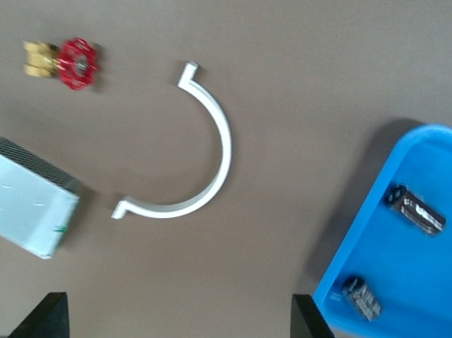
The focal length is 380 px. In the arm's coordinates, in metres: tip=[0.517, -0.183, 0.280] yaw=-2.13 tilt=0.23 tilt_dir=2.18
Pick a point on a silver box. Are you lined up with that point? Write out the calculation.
Silver box: pixel (16, 198)
Going straight down, the gripper lands at: (215, 153)
Error right in the picture ≈ -0.228 m
Error up in the picture ≈ -0.043 m
Picture right, in the arm's axes = (cos(yaw), sin(yaw)) = (cos(-2.13), sin(-2.13)) = (-0.531, -0.848)
Picture up, in the arm's axes = (-sin(yaw), cos(yaw)) = (0.848, -0.531)
Move = error right × picture right + error up × picture up = -0.228 × (-0.531, -0.848) + (-0.043) × (0.848, -0.531) = (0.085, 0.216) m
Target = tip + move = (0.517, -0.183) + (0.085, 0.216) = (0.602, 0.033) m
Length of the move = √(0.085² + 0.216²) = 0.232 m
Lined up (within 0.02 m)? 0.232 ≥ 0.02, so no
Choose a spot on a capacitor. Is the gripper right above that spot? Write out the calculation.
Capacitor: pixel (415, 209)
Going straight down, the gripper lands at: (215, 153)
Error right in the picture ≈ 0.216 m
Error up in the picture ≈ -0.057 m
Picture right, in the arm's axes = (cos(yaw), sin(yaw)) = (cos(-2.13), sin(-2.13)) = (-0.531, -0.848)
Picture up, in the arm's axes = (-sin(yaw), cos(yaw)) = (0.848, -0.531)
Move = error right × picture right + error up × picture up = 0.216 × (-0.531, -0.848) + (-0.057) × (0.848, -0.531) = (-0.163, -0.153) m
Target = tip + move = (0.517, -0.183) + (-0.163, -0.153) = (0.354, -0.336) m
Length of the move = √((-0.163)² + (-0.153)²) = 0.224 m
Lined up (within 0.02 m)? 0.224 ≥ 0.02, so no
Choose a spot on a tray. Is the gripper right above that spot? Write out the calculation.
Tray: pixel (434, 266)
Going straight down, the gripper lands at: (215, 153)
Error right in the picture ≈ 0.261 m
Error up in the picture ≈ -0.141 m
Picture right, in the arm's axes = (cos(yaw), sin(yaw)) = (cos(-2.13), sin(-2.13)) = (-0.531, -0.848)
Picture up, in the arm's axes = (-sin(yaw), cos(yaw)) = (0.848, -0.531)
Move = error right × picture right + error up × picture up = 0.261 × (-0.531, -0.848) + (-0.141) × (0.848, -0.531) = (-0.258, -0.146) m
Target = tip + move = (0.517, -0.183) + (-0.258, -0.146) = (0.259, -0.329) m
Length of the move = √((-0.258)² + (-0.146)²) = 0.296 m
Lined up (within 0.02 m)? 0.296 ≥ 0.02, so no
